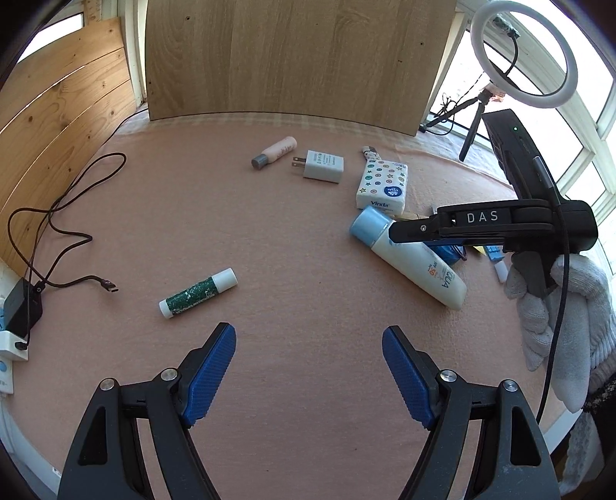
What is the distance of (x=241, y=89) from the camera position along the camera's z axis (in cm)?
32.7

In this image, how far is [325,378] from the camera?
17.1 centimetres

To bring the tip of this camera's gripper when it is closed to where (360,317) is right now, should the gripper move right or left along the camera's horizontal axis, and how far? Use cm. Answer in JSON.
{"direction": "right", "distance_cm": 4.5}

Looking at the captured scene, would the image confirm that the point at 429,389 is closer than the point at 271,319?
Yes

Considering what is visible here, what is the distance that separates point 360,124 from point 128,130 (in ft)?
1.529

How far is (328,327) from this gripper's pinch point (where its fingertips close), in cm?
6.7

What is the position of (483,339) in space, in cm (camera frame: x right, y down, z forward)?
(19.6, 8.7, 20.5)

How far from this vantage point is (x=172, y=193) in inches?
9.48

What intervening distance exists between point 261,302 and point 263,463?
0.136 metres

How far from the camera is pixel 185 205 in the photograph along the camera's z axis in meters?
0.234

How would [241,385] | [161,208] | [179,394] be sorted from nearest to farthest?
[179,394] < [241,385] < [161,208]

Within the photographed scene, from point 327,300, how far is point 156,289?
157mm

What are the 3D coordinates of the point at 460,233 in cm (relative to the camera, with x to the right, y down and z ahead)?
(9.7, -1.9, 13.0)

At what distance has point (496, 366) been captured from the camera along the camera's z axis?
0.620 feet

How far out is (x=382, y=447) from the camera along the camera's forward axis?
0.144 m

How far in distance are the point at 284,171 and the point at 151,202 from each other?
0.562ft

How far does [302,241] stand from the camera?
0.763 feet

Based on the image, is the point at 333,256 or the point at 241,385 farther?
the point at 333,256

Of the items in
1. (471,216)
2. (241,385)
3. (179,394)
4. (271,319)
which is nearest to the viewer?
(179,394)

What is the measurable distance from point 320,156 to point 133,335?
281mm

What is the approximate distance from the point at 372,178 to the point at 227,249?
0.586 feet

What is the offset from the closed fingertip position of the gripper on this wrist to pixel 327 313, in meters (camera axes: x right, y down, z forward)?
(0.015, 0.009, 0.068)

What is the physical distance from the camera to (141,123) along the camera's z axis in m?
0.327

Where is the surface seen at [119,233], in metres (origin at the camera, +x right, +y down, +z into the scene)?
(-0.214, -0.033, 0.203)

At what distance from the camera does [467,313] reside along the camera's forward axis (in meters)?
0.219

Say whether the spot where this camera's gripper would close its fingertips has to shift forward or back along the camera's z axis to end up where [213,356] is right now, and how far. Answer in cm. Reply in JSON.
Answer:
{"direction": "back", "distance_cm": 4.6}

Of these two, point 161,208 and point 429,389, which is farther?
point 161,208
